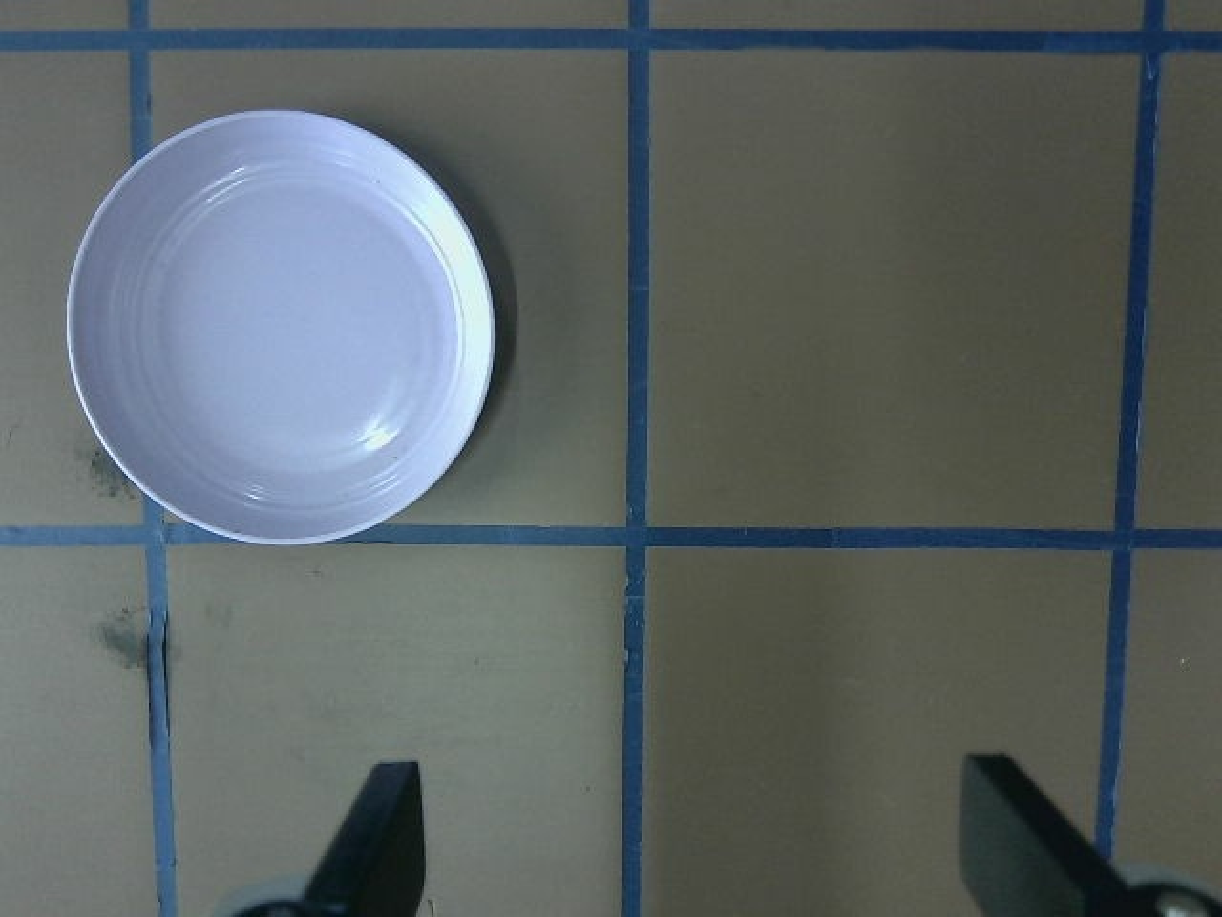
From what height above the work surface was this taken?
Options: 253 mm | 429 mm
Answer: 429 mm
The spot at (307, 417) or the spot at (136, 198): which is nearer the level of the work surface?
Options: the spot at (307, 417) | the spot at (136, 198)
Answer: the spot at (307, 417)
